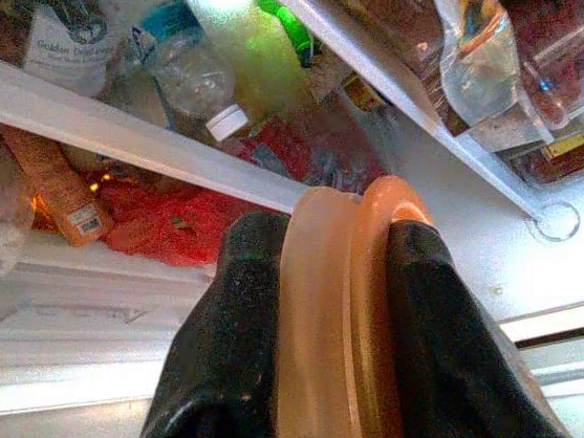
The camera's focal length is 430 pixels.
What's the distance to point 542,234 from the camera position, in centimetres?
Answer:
I'd say 52.8 centimetres.
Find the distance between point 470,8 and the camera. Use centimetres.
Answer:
Somewhere near 20.7 centimetres.
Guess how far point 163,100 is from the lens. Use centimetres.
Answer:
I'd say 31.8 centimetres.
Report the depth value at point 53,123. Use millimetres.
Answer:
227 millimetres, roughly.
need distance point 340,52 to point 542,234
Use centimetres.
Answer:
It's about 43.3 centimetres.
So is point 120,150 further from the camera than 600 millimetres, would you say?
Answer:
No.
